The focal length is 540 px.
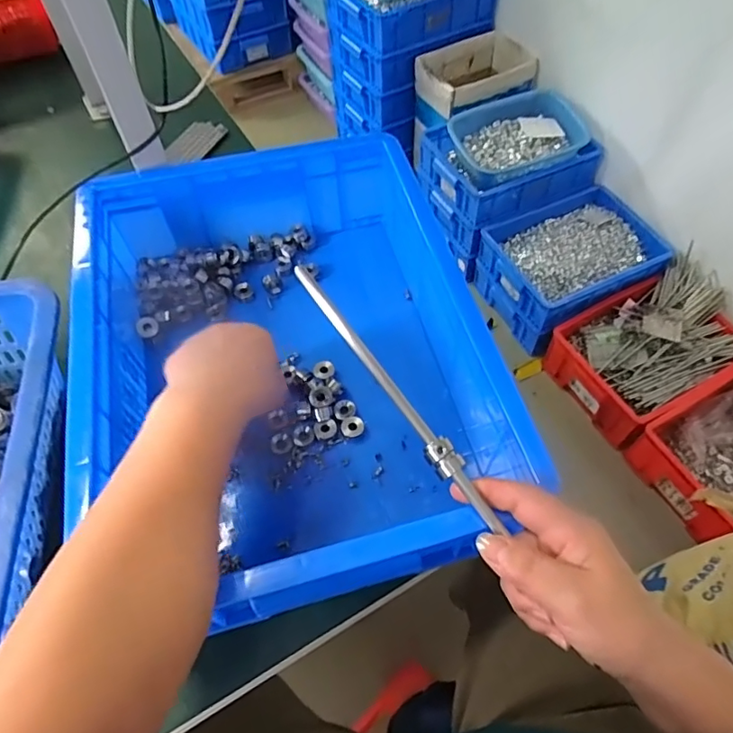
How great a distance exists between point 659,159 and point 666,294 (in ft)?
1.480

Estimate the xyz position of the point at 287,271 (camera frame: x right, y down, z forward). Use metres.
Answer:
(-0.083, -0.100, 0.582)

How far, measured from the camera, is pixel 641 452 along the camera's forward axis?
1.216 meters

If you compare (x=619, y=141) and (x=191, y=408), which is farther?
(x=619, y=141)

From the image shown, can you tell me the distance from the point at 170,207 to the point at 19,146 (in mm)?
345

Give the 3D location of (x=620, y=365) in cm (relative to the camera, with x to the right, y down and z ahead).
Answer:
(61.8, -0.2, 127.7)

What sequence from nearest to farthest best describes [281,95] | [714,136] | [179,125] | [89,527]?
[89,527] < [179,125] < [714,136] < [281,95]

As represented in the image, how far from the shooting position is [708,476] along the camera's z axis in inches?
48.55

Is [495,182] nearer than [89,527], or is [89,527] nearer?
[89,527]

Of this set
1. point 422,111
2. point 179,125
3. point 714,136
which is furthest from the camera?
point 422,111

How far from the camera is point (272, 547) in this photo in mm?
422

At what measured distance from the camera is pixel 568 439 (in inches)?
51.65

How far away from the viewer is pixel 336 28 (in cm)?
171.7

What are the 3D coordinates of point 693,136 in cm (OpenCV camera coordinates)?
(89.8, -62.9, 145.6)

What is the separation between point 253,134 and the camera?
7.662ft

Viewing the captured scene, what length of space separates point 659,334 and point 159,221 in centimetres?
123.6

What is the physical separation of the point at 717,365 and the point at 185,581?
1.428 meters

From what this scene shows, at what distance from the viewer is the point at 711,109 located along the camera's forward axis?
4.413 feet

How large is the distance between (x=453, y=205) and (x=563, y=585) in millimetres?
1374

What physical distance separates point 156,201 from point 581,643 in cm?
51.8

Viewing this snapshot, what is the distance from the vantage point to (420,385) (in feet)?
1.679

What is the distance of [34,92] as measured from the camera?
83.3 cm

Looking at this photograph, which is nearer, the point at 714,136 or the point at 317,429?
the point at 317,429
